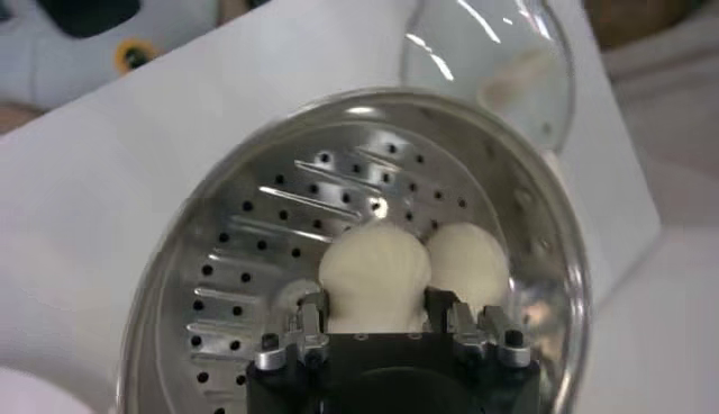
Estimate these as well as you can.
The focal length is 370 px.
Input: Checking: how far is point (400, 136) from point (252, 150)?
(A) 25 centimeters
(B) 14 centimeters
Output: B
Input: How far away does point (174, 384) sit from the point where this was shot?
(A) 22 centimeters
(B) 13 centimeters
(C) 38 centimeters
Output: A
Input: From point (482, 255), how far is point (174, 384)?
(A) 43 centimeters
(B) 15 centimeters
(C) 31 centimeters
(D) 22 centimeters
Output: D
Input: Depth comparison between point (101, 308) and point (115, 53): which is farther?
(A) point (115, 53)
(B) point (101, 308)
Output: A
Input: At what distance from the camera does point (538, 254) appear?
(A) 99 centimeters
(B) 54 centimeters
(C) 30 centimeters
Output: C
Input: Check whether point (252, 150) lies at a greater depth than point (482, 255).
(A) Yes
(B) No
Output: B
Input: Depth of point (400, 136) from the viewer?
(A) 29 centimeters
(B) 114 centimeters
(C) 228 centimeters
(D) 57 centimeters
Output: A
